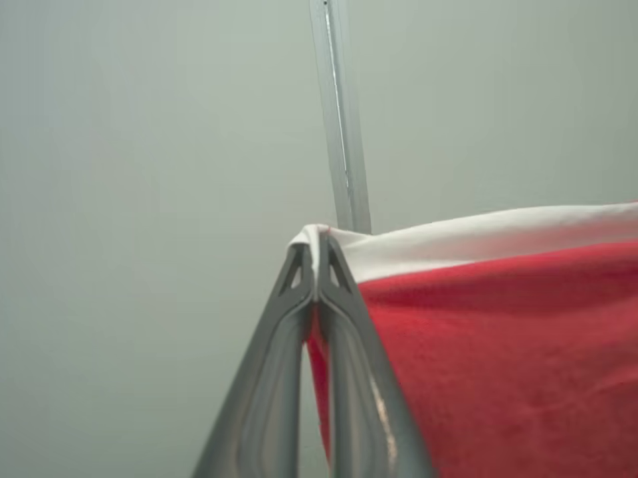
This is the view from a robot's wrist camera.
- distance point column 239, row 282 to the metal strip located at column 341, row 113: 379 mm
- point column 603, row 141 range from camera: 685 mm
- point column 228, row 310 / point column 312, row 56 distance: 503 mm
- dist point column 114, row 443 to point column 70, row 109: 578 mm
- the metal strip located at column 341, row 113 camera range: 620 mm
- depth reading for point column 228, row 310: 613 mm
